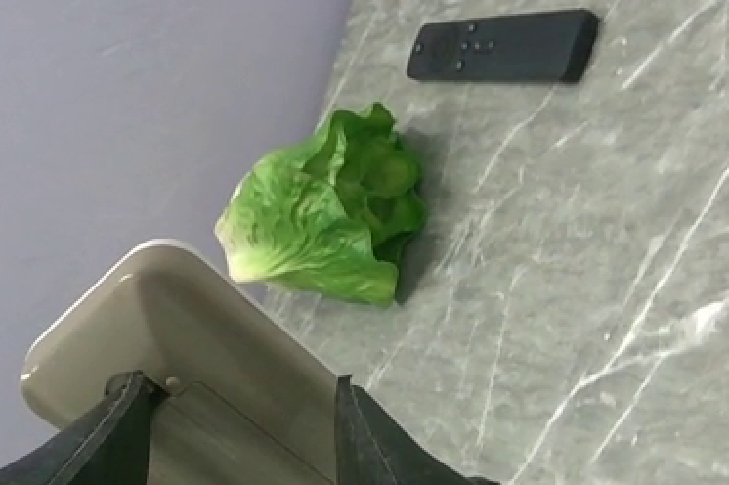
L/R offset to the remote from the tips? I need it in mm. -> 147mm to the right
Along the viewing direction, how far away is the remote? I need it in mm. -> approximately 437mm
